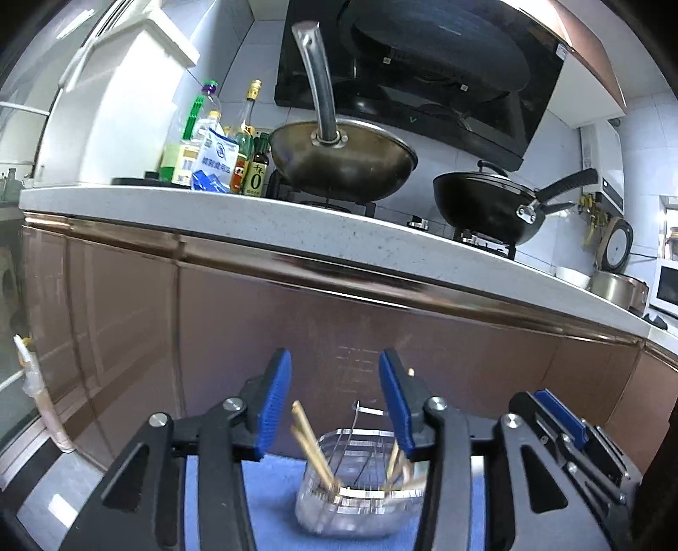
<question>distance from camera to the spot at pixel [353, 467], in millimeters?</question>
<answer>249 millimeters</answer>
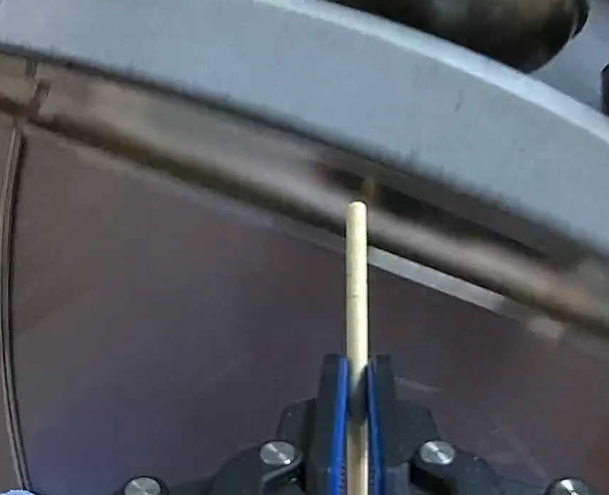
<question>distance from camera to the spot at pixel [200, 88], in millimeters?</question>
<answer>157 millimeters</answer>
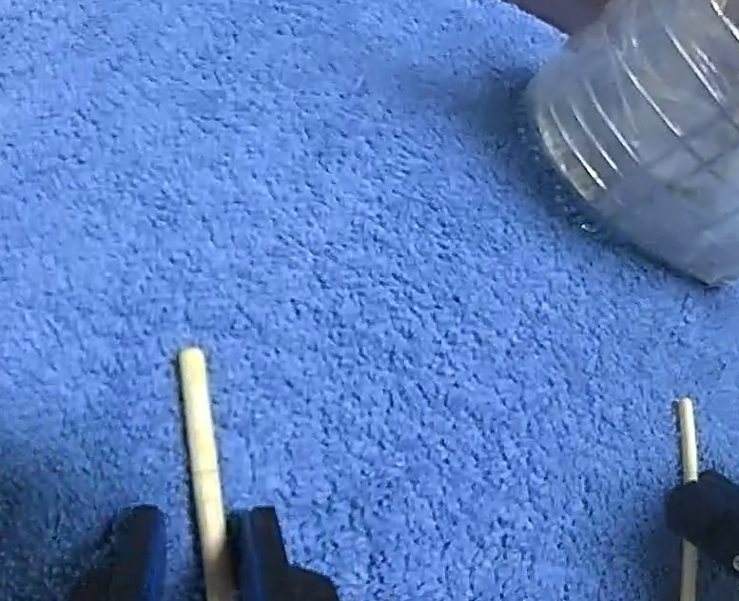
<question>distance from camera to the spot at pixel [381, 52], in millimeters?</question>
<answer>202 millimeters</answer>
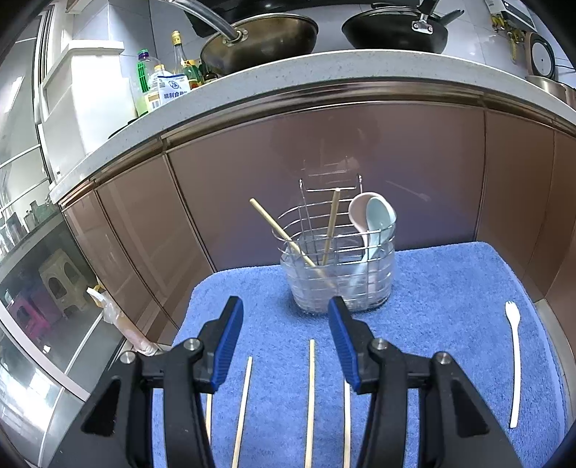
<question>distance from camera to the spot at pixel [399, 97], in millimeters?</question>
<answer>255 millimeters</answer>
